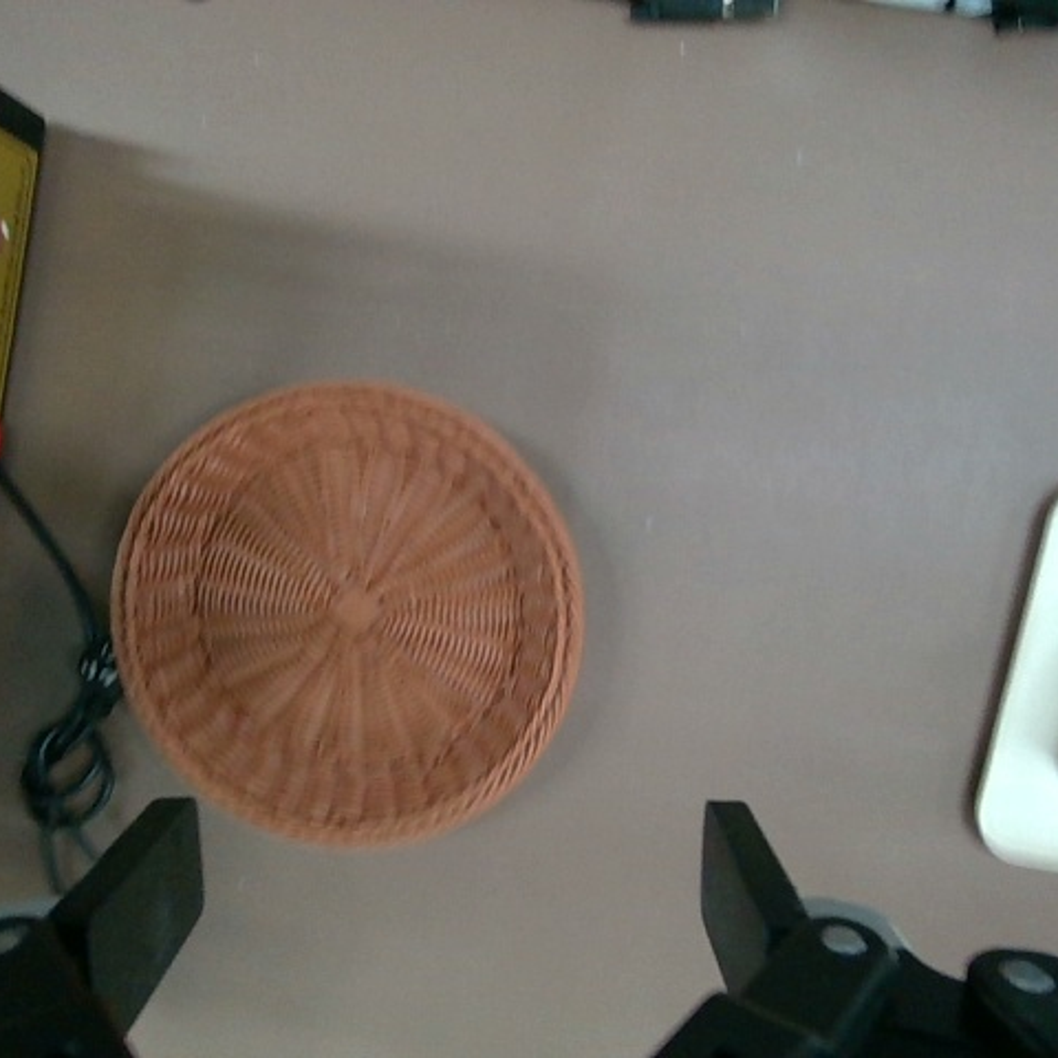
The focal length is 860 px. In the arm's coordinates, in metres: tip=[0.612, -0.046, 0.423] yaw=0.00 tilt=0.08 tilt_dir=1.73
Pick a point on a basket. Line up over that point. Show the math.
Basket: at (347, 613)
Spot straight below the gripper: (508, 565)
Gap right in the image ≈ -0.108 m
Gap up in the image ≈ -0.031 m
Image right, in the arm's axes = (cos(yaw), sin(yaw)) = (cos(0.00), sin(0.00)) = (1.000, 0.000)
Image up, in the arm's axes = (-sin(yaw), cos(yaw)) = (0.000, 1.000)
Move = gap right * image right + gap up * image up = -0.108 * (1.000, 0.000) + (-0.031) * (0.000, 1.000) = (-0.108, -0.031) m
Goal = tip + move = (0.612, -0.046) + (-0.108, -0.031) = (0.504, -0.077) m
Length of the move = sqrt((-0.108)^2 + (-0.031)^2) = 0.112 m
Lined up before the move (within 0.02 m)? 0.112 >= 0.02, so no
